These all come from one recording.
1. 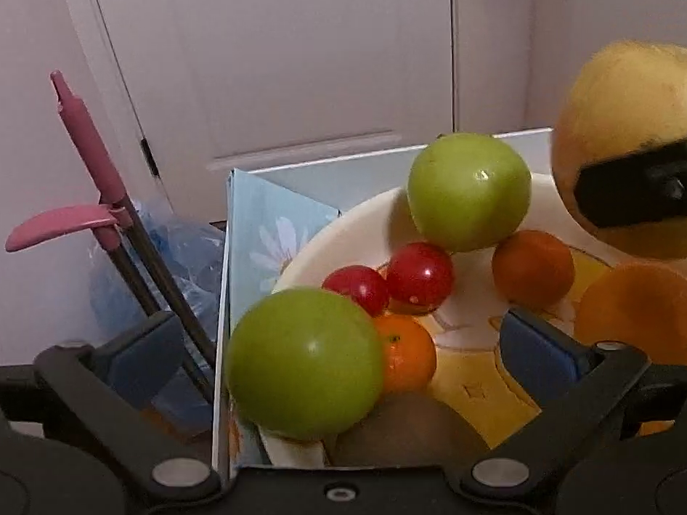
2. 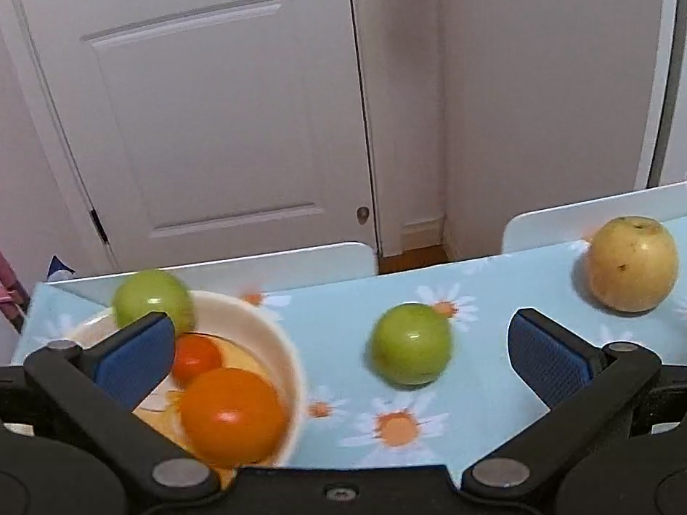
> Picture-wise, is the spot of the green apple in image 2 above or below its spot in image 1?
Below
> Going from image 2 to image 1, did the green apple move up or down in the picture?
Up
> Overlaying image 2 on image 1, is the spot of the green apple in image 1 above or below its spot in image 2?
Above
